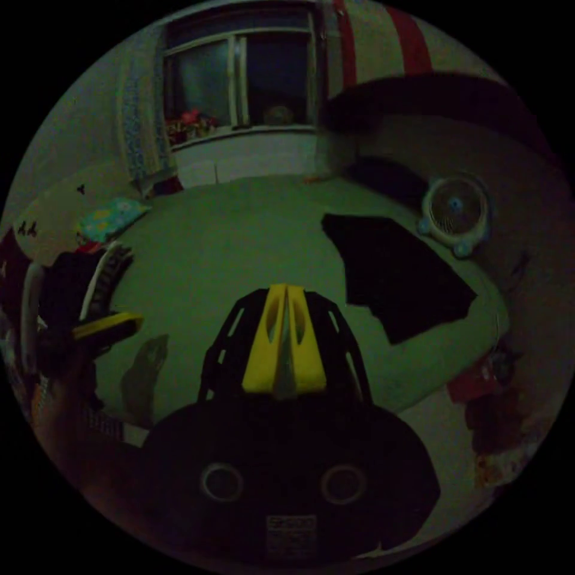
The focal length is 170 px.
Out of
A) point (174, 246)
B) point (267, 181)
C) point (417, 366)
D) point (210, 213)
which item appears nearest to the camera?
point (417, 366)

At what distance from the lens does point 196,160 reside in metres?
1.28

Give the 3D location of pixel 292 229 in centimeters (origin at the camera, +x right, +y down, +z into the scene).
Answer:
(1.0, -23.3, 59.5)

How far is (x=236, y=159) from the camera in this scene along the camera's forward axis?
137.0cm

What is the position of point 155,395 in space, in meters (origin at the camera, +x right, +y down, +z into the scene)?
(-0.261, 0.198, 0.231)

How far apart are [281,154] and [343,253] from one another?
5.331 feet

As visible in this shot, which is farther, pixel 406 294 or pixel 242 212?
pixel 242 212

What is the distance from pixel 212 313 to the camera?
0.36 meters

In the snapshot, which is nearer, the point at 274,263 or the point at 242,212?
the point at 274,263

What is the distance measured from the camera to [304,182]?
1.17 m

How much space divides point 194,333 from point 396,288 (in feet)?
1.53

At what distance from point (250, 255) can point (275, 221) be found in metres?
0.24

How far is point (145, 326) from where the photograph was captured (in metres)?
0.34

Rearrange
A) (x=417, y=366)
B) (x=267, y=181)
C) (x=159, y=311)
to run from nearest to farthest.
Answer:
(x=417, y=366) < (x=159, y=311) < (x=267, y=181)

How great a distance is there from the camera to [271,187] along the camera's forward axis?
108.9 cm

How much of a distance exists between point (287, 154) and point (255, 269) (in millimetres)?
1661

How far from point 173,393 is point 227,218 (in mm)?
708

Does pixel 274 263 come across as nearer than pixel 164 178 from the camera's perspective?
Yes

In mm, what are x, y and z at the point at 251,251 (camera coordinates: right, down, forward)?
(-119, -127, 509)

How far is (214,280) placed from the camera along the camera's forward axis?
431 millimetres

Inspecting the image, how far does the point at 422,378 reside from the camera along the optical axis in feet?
0.78

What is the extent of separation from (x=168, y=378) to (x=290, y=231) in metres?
0.56

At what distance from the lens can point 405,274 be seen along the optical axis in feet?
1.25
